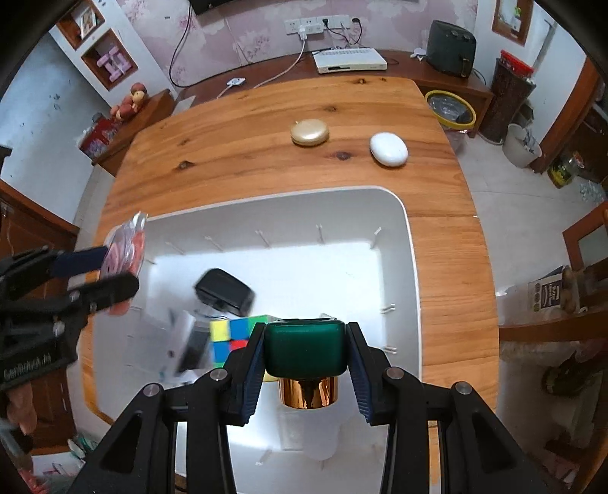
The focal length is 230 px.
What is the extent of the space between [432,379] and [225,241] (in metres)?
0.256

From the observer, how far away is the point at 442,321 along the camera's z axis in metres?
0.205

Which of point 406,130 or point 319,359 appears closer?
point 319,359

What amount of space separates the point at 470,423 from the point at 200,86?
5.108 feet

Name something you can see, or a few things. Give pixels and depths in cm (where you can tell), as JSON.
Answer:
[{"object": "black box", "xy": [224, 290], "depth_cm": 21.9}, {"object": "dark appliance", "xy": [450, 46]}, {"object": "yellow-rimmed waste bin", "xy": [450, 108], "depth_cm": 73.8}, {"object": "white bucket", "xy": [522, 147]}, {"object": "white set-top box", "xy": [349, 60]}, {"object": "white oval case", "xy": [388, 148], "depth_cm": 24.5}]

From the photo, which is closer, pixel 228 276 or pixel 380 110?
pixel 228 276

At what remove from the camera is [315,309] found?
0.744 ft

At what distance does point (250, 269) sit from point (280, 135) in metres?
0.206

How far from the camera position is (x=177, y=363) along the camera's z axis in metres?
0.177

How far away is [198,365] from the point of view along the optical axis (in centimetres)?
20.9

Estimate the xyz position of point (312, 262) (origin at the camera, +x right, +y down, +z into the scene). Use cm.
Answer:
(0.5, -0.7, 24.0)

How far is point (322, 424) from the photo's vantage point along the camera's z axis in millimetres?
193

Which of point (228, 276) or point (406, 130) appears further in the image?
point (406, 130)

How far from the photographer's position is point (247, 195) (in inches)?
11.03

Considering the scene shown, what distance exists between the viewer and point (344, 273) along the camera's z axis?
0.232 meters

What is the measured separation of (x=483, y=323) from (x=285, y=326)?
8.87 inches

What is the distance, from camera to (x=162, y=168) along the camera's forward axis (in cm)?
33.2

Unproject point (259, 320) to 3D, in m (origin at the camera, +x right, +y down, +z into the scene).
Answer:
(-0.038, 0.041, 0.180)
